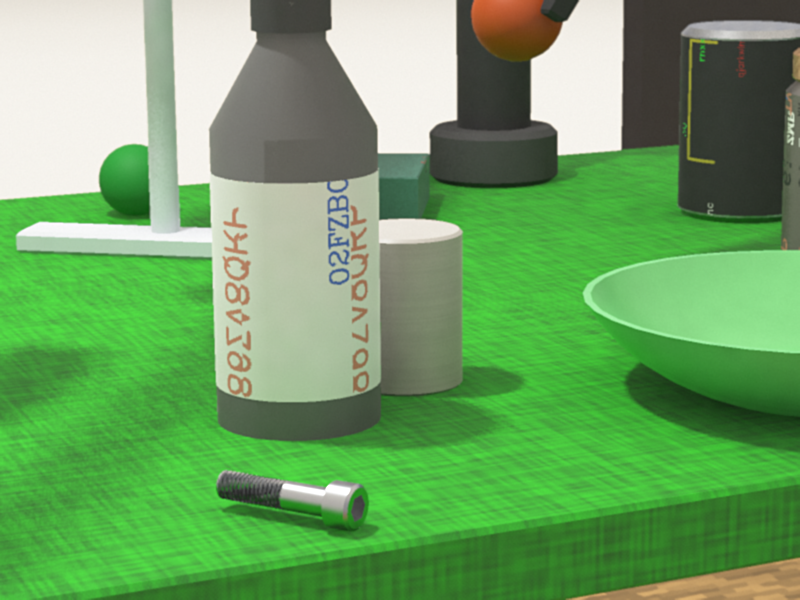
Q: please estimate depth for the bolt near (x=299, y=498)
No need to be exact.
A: About 0.65 meters from the camera.
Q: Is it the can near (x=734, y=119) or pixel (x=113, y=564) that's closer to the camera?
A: Pretty sure it's pixel (x=113, y=564).
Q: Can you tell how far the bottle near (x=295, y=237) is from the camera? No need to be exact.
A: Looks like 0.73 meters.
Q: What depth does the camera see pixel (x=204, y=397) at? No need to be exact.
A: Around 0.81 meters.
